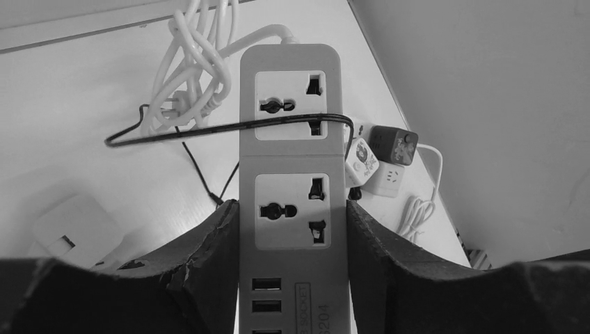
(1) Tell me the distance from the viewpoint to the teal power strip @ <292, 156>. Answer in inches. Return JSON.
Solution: {"result_in": 4.9}
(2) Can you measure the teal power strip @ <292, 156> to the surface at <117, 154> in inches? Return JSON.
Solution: {"result_in": 12.0}
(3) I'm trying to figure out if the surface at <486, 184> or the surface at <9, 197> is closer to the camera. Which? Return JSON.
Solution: {"result": "surface at <9, 197>"}
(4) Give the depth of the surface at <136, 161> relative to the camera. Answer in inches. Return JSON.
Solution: {"result_in": 14.0}
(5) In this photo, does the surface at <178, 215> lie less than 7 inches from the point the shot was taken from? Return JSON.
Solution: {"result": false}
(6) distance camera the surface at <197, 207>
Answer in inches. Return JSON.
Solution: {"result_in": 15.3}
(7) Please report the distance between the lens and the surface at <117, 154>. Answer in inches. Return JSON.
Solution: {"result_in": 13.7}
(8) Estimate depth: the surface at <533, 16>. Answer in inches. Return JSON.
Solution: {"result_in": 19.1}
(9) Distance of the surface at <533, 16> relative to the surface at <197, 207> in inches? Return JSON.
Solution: {"result_in": 23.6}
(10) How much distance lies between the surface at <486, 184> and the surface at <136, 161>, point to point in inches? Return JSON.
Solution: {"result_in": 27.2}
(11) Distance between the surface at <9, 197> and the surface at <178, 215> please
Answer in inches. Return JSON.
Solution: {"result_in": 6.3}
